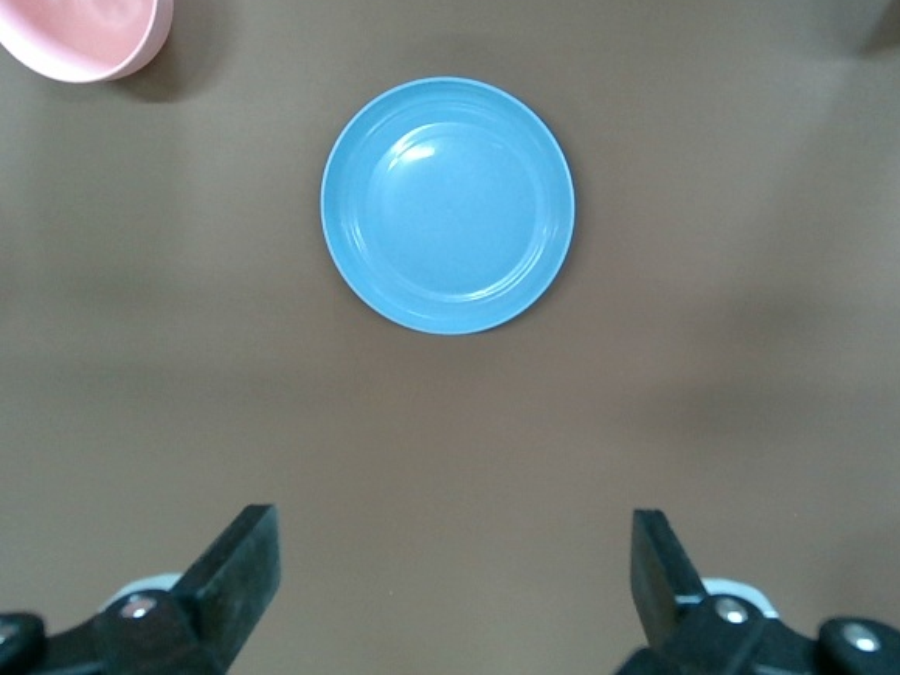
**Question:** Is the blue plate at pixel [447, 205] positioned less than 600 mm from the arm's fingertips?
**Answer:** yes

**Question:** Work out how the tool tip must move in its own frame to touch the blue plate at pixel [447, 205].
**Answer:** 29 mm left, 102 mm up, 336 mm forward

